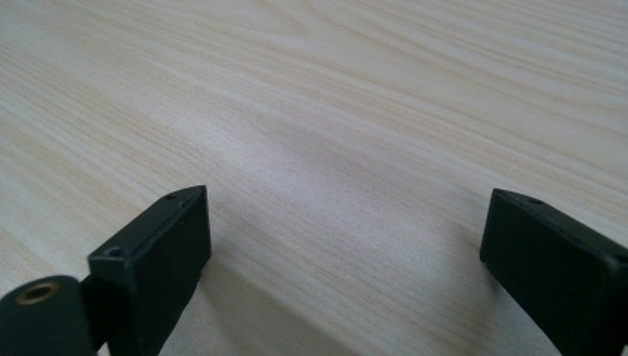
What's the depth of the bare wooden table near (333, 134) in this frame?
Approx. 0.124 meters
Compare the depth of point (46, 114) and point (188, 270); which is closer to the camera?
Point (188, 270)
Between point (49, 270) and the bare wooden table near (333, 134), what's the distance?
Approx. 0.104 meters
